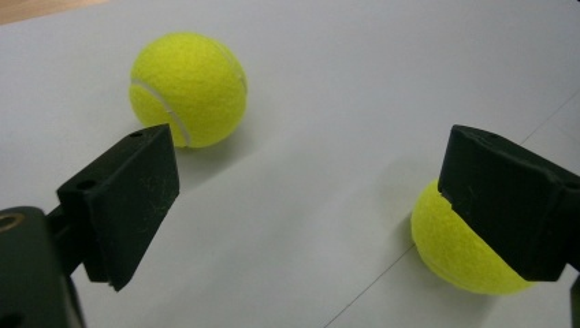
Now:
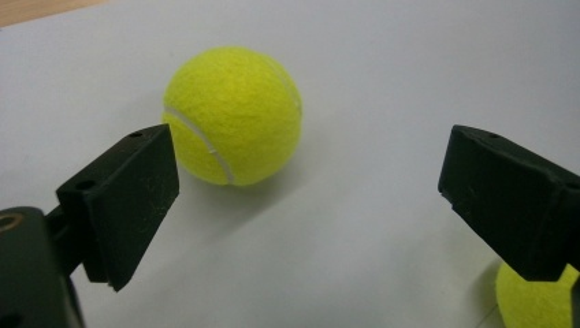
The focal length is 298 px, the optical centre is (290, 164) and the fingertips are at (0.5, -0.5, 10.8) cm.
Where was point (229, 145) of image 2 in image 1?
[181, 104]
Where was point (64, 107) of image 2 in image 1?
[46, 92]
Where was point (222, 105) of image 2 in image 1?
[175, 73]
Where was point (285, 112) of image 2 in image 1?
[228, 80]
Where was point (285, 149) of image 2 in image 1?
[230, 112]
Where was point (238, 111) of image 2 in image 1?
[188, 77]
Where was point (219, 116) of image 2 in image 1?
[173, 81]
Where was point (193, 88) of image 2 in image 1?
[152, 61]
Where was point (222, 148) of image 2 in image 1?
[176, 107]
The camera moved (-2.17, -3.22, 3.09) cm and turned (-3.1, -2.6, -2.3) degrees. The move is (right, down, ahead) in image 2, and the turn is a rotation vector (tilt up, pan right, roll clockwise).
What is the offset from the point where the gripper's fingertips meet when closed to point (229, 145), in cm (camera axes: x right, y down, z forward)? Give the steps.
Match in image 1: (181, 104)
Lens distortion: small
Corrected for the turn = (181, 104) rotated by (3.1, 2.6, 2.3) degrees = (198, 84)
Shift in y = 84 - 145 = -61 px
Pixels from centre = 84 - 164 = -80 px
Depth = (focal length × move down - pixels from centre × move ahead) / shift = (298 × (-3.22) - (-80) × 3.09) / (-61) = (-959.56 - (-247.2)) / (-61) = -712.36 / (-61) = 11.7 cm
Right of the camera = (x - centre x) × depth / focal length = (229 - 290) × 11.7 / 298 = -2.4 cm
Down from the camera = (y - centre y) × depth / focal length = (145 - 164) × 11.7 / 298 = -0.7 cm
Offset = (right, down, depth) - fingertips = (-2.4, -0.7, 11.7) - (0.5, -0.5, 10.8) = (-2.9, -0.2, 0.9) cm
Between the fingers? maybe
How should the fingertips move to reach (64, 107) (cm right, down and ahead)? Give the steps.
Match in image 1: (46, 92)
Lens distortion: small
Corrected for the turn = (46, 92) rotated by (3.1, 2.6, 2.3) degrees = (68, 68)
Shift in y = 68 - 107 = -39 px
Pixels from centre = 68 - 164 = -96 px
Depth = (focal length × move down - pixels from centre × move ahead) / shift = (298 × (-3.22) - (-96) × 3.09) / (-39) = (-959.56 - (-296.64)) / (-39) = -662.92 / (-39) = 17.0 cm
Right of the camera = (x - centre x) × depth / focal length = (64 - 290) × 17.0 / 298 = -12.9 cm
Down from the camera = (y - centre y) × depth / focal length = (107 - 164) × 17.0 / 298 = -3.3 cm
Offset = (right, down, depth) - fingertips = (-12.9, -3.3, 17.0) - (0.5, -0.5, 10.8) = (-13.4, -2.8, 6.2) cm
Between the fingers? no
